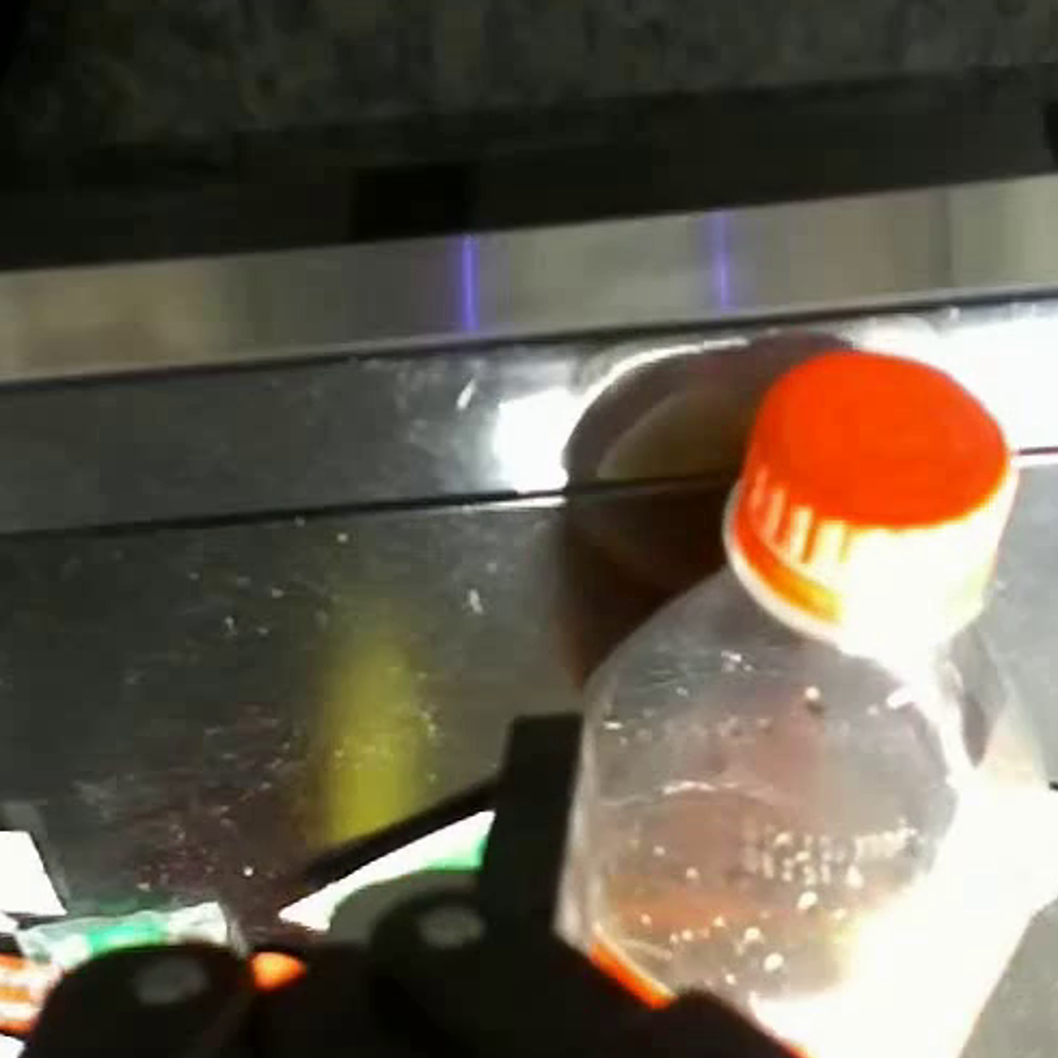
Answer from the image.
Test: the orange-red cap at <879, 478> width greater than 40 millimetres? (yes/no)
no
